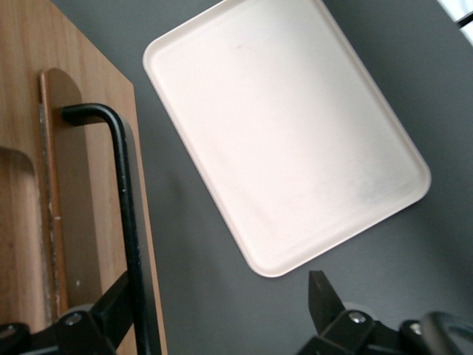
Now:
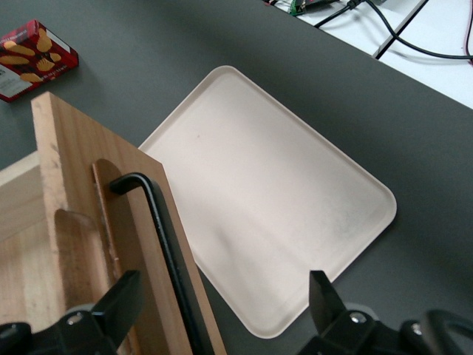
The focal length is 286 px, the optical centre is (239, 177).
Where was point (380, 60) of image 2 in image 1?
[462, 30]
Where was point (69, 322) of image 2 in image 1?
on the gripper
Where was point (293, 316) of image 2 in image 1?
[298, 263]
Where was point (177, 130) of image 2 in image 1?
[215, 30]
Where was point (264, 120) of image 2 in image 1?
[322, 53]
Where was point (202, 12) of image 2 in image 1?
out of view
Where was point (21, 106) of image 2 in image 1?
out of view
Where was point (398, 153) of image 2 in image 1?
[447, 134]
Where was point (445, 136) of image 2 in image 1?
out of view
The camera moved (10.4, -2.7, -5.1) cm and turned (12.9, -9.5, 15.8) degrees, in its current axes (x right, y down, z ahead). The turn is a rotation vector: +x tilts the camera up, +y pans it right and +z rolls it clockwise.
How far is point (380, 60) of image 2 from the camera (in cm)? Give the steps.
Same point in image 1: (462, 30)
Lens distortion: small
Without the rotation = (462, 30) rotated by (-12.9, 9.5, -15.8) degrees = (473, 29)
Disparity in x = 473 - 380 = 93 px
Pixels from centre = 473 - 239 = 234 px
Depth = (focal length · move right - pixels from centre · move ahead) / disparity = (286 · 10.4 - 234 · (-5.1)) / 93 = (2974.4 - (-1193.4)) / 93 = 4167.8 / 93 = 44.8 cm
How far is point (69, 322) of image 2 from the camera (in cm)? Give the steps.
Same point in image 1: it moves with the camera, so can't triangulate
Depth by eye ≈ 9.5 cm
